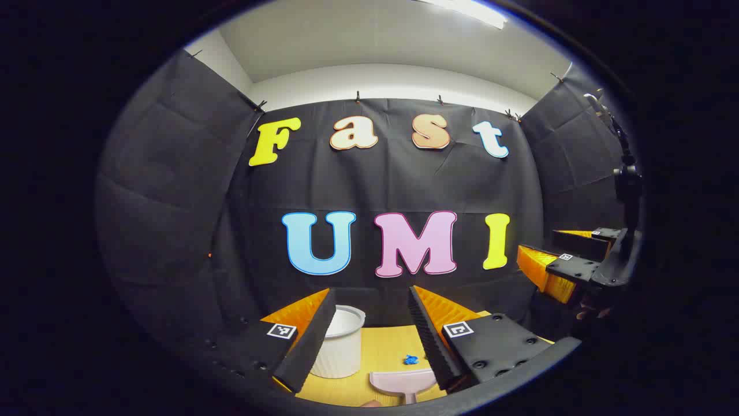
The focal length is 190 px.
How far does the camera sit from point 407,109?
32.85 inches

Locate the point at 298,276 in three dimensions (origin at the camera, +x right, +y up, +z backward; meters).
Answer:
(-0.309, -0.323, -0.722)

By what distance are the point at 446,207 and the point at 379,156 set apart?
0.383 m

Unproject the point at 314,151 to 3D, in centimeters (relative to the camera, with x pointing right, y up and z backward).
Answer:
(-25.0, 31.5, -79.2)

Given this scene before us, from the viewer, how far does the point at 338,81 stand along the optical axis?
114.1 centimetres

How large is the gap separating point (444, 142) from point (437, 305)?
0.887 meters

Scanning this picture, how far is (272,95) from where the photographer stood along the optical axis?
1133 mm

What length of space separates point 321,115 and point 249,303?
46.09 inches

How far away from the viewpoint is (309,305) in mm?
104

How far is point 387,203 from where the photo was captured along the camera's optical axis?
75.4 cm

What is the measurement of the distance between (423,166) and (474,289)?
2.240ft

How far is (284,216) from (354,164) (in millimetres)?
398

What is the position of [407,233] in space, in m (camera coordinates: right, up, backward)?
(0.153, -0.099, -0.707)

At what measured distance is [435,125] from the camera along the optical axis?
811mm

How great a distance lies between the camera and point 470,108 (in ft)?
2.787

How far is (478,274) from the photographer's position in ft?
2.219

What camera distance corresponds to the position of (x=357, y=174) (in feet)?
2.547

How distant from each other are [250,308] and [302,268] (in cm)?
43.8
